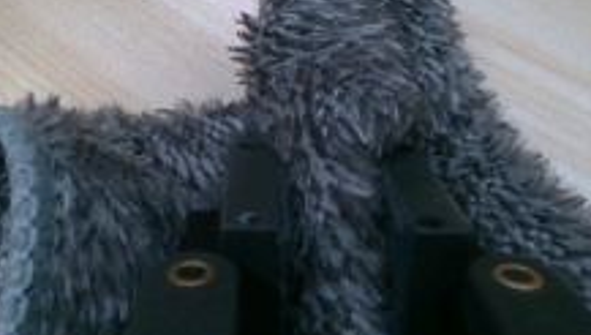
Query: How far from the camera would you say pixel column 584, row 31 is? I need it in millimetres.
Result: Roughly 135 mm
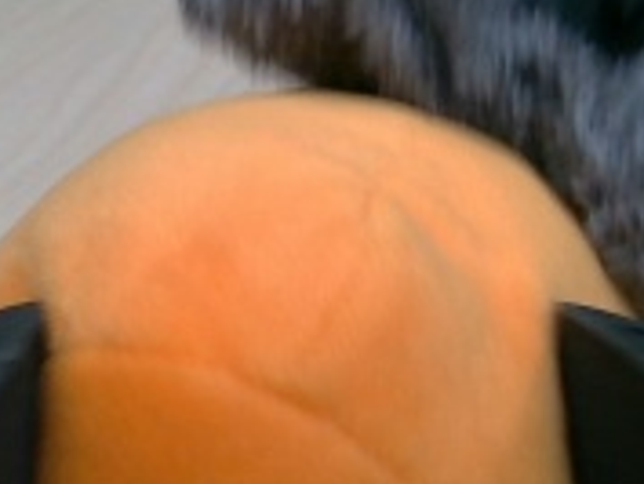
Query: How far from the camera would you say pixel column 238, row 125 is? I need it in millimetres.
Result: Roughly 99 mm
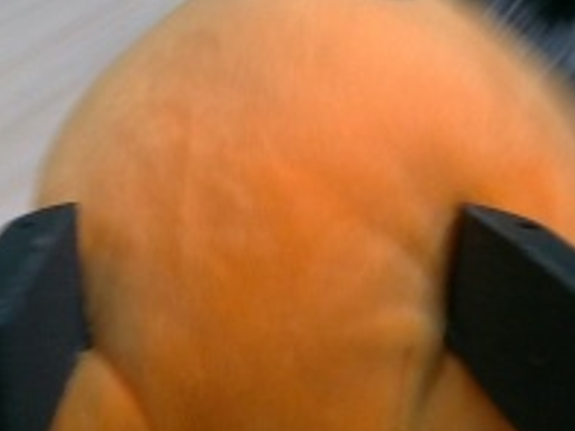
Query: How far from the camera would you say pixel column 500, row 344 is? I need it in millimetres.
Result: Roughly 83 mm
